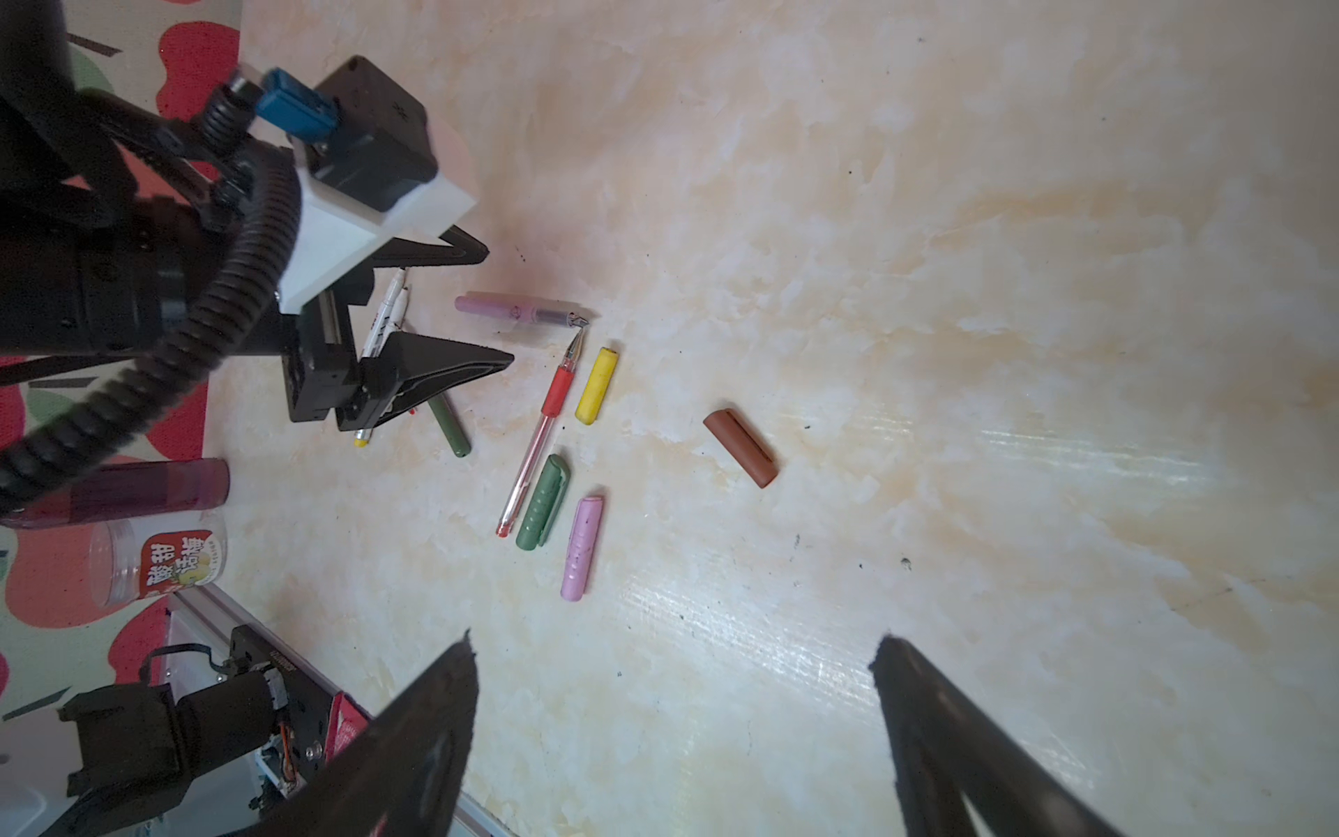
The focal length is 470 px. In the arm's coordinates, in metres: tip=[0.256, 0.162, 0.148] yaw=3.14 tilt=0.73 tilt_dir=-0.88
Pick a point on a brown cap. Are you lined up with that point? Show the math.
Brown cap: at (722, 423)
Spot straight below the gripper: (820, 536)
Error right in the picture ≈ -0.043 m
Error up in the picture ≈ 0.049 m
Picture right, in the arm's axes = (cos(yaw), sin(yaw)) = (cos(3.14), sin(3.14)) = (-1.000, 0.002)
Picture up, in the arm's axes = (-sin(yaw), cos(yaw)) = (-0.002, -1.000)
Move = error right · picture right + error up · picture up = -0.043 · (-1.000, 0.002) + 0.049 · (-0.002, -1.000) = (0.043, -0.049) m
New position = tip + move = (0.256, 0.162) + (0.043, -0.049) = (0.299, 0.113) m
Distance to move = √(0.043² + (-0.049)²) = 0.065 m
Lined up (within 0.02 m)? 0.065 ≥ 0.02, so no
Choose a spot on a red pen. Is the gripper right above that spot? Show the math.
Red pen: at (565, 373)
Spot straight below the gripper: (820, 536)
Error right in the picture ≈ -0.146 m
Error up in the picture ≈ 0.079 m
Picture right, in the arm's axes = (cos(yaw), sin(yaw)) = (cos(3.14), sin(3.14)) = (-1.000, 0.002)
Picture up, in the arm's axes = (-sin(yaw), cos(yaw)) = (-0.002, -1.000)
Move = error right · picture right + error up · picture up = -0.146 · (-1.000, 0.002) + 0.079 · (-0.002, -1.000) = (0.146, -0.079) m
New position = tip + move = (0.256, 0.162) + (0.146, -0.079) = (0.402, 0.083) m
Distance to move = √(0.146² + (-0.079)²) = 0.166 m
Lined up (within 0.02 m)? 0.166 ≥ 0.02, so no
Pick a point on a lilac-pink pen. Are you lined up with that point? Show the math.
Lilac-pink pen: at (593, 503)
Spot straight below the gripper: (820, 536)
Error right in the picture ≈ -0.124 m
Error up in the picture ≈ 0.007 m
Picture right, in the arm's axes = (cos(yaw), sin(yaw)) = (cos(3.14), sin(3.14)) = (-1.000, 0.002)
Picture up, in the arm's axes = (-sin(yaw), cos(yaw)) = (-0.002, -1.000)
Move = error right · picture right + error up · picture up = -0.124 · (-1.000, 0.002) + 0.007 · (-0.002, -1.000) = (0.124, -0.007) m
New position = tip + move = (0.256, 0.162) + (0.124, -0.007) = (0.380, 0.155) m
Distance to move = √(0.124² + (-0.007)²) = 0.124 m
Lined up (within 0.02 m)? 0.124 ≥ 0.02, so no
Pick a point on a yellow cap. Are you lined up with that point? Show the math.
Yellow cap: at (607, 361)
Spot straight below the gripper: (820, 536)
Error right in the picture ≈ -0.113 m
Error up in the picture ≈ 0.083 m
Picture right, in the arm's axes = (cos(yaw), sin(yaw)) = (cos(3.14), sin(3.14)) = (-1.000, 0.002)
Picture up, in the arm's axes = (-sin(yaw), cos(yaw)) = (-0.002, -1.000)
Move = error right · picture right + error up · picture up = -0.113 · (-1.000, 0.002) + 0.083 · (-0.002, -1.000) = (0.113, -0.083) m
New position = tip + move = (0.256, 0.162) + (0.113, -0.083) = (0.369, 0.079) m
Distance to move = √(0.113² + (-0.083)²) = 0.140 m
Lined up (within 0.02 m)? 0.140 ≥ 0.02, so no
